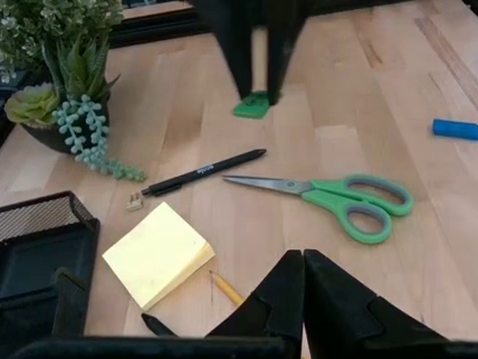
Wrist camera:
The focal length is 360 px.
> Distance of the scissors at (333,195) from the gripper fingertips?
It measures 9.8 inches.
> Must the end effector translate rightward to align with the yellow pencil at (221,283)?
No
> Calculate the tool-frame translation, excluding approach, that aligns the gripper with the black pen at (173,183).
Move the gripper 4.5 inches left and 2.3 inches down.
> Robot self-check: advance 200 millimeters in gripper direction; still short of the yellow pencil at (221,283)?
No
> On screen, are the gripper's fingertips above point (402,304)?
Yes.
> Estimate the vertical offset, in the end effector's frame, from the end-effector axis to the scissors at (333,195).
The gripper's vertical error to the scissors at (333,195), expressed in its own frame, is 2.2 inches down.
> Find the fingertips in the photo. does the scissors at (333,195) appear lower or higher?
In the photo, the scissors at (333,195) appears higher than the fingertips.
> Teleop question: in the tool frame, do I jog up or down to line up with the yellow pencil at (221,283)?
Shift down.
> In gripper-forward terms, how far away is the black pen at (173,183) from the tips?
Close to 11.1 inches.
